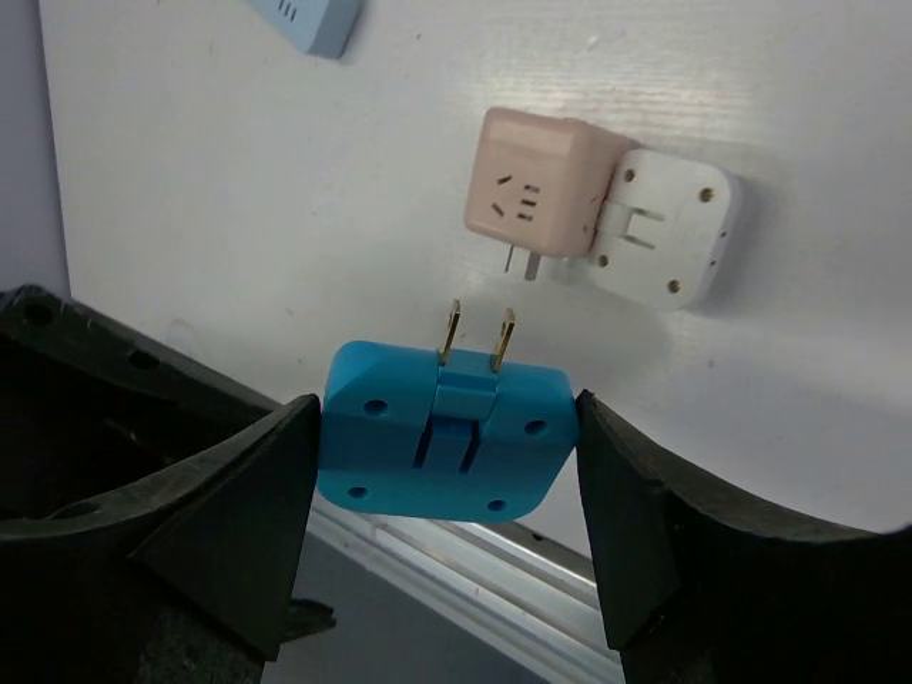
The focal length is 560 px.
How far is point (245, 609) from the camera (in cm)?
9.6
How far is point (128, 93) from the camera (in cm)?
50.8
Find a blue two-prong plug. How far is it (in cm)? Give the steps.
Location: (451, 433)
Edges: (325, 399), (576, 421)
Size in pixels = sqrt((576 - 325)**2 + (421 - 399)**2) = 252 px
Real size ~ 6.1 cm
Depth = focal length * real size / size in pixels = 560 * 6.1 / 252 = 13.6 cm
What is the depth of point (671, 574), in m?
0.075
